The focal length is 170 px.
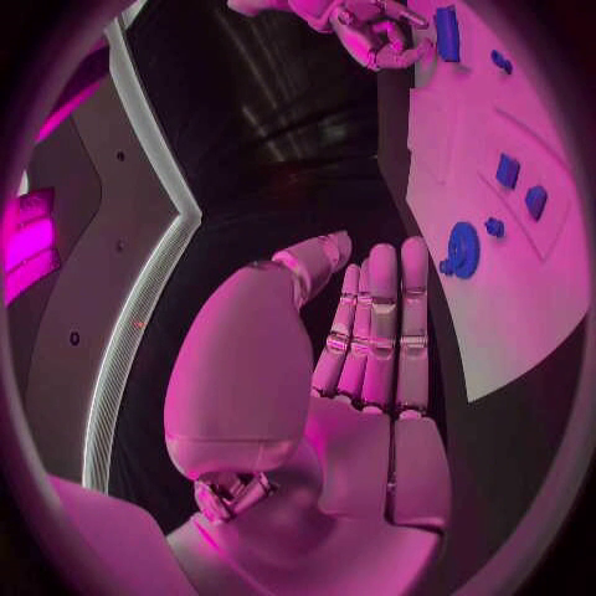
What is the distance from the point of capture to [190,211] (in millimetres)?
1548

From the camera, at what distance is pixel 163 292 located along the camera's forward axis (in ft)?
4.133

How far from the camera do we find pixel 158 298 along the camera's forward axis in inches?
48.01

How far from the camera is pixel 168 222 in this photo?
1304mm

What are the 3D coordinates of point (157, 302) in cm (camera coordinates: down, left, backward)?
(3.6, 130.8, -120.6)

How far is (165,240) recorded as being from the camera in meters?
1.291

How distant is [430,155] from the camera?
197 mm

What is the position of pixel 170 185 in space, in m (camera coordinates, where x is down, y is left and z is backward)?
(-0.922, 1.334, -1.280)

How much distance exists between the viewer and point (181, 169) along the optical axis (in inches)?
53.95

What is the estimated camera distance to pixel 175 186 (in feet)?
4.392

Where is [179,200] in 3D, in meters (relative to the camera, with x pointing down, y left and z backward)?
(-0.824, 1.284, -1.402)

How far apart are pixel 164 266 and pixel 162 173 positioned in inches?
30.13

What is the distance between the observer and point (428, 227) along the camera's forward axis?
26.8 cm
